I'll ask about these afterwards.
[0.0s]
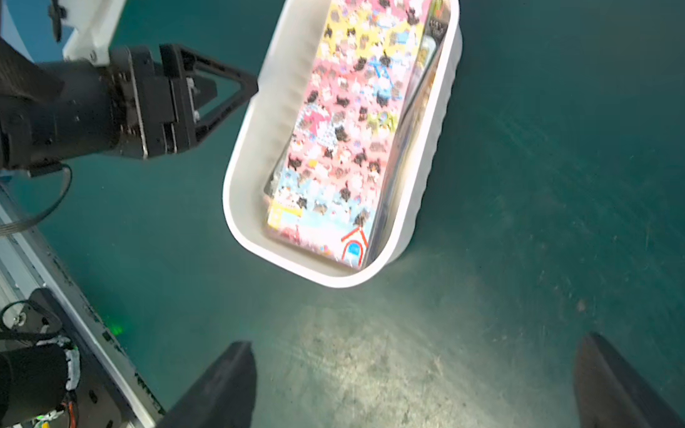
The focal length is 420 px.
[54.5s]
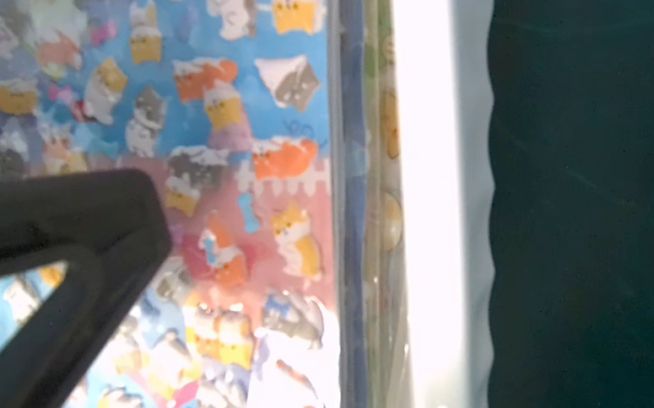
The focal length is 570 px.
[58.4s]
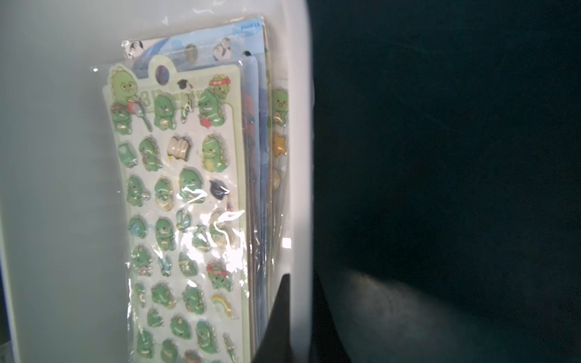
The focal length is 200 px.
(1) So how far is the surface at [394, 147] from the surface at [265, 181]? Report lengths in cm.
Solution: Close to 7.2 cm.
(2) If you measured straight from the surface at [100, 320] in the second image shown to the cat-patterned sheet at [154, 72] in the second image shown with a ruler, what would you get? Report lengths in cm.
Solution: It's about 4.4 cm.
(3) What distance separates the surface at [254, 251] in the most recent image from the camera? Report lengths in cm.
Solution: About 11.2 cm.
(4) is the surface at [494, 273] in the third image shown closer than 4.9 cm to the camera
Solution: No.
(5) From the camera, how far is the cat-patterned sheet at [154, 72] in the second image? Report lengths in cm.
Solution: Looks like 11.3 cm.
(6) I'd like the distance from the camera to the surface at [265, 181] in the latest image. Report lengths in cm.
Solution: It's 10.9 cm away.
